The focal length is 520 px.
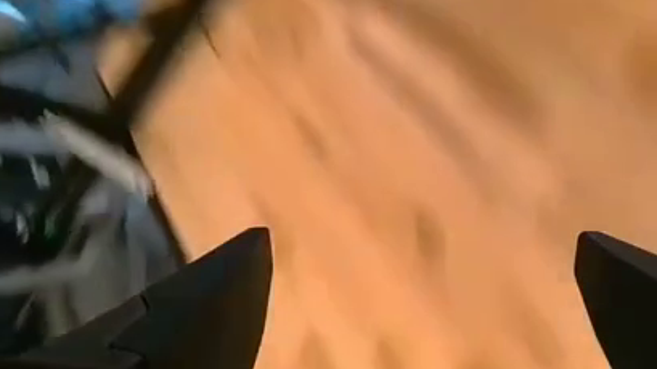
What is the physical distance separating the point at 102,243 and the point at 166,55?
1.701 metres

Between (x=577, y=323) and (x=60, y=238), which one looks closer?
(x=577, y=323)

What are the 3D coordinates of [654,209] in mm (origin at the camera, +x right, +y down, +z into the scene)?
(225, 18, 337)

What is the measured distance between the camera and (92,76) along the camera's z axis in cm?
86.8

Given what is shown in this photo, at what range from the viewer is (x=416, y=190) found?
1.518 feet

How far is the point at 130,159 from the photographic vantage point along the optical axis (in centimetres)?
77.1

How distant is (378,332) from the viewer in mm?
465

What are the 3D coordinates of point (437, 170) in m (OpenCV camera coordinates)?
(0.097, -0.012, 0.452)

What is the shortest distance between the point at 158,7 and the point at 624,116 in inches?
25.76

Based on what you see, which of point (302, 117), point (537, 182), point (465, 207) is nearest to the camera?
point (537, 182)

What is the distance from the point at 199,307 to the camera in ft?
0.247

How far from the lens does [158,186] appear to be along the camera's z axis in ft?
2.351

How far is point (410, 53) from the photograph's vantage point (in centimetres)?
49.1

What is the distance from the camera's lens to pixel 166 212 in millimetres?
694

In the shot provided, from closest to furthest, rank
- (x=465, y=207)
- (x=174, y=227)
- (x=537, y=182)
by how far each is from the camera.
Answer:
(x=537, y=182) → (x=465, y=207) → (x=174, y=227)

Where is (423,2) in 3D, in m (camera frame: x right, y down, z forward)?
(0.092, -0.177, 0.490)

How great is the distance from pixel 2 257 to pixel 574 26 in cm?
84.0

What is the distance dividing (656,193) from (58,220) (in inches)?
31.95

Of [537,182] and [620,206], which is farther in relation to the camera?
[537,182]

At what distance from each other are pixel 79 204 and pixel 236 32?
0.384 meters

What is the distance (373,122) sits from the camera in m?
0.506

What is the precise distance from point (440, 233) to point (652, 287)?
14.50 inches

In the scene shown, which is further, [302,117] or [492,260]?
[302,117]
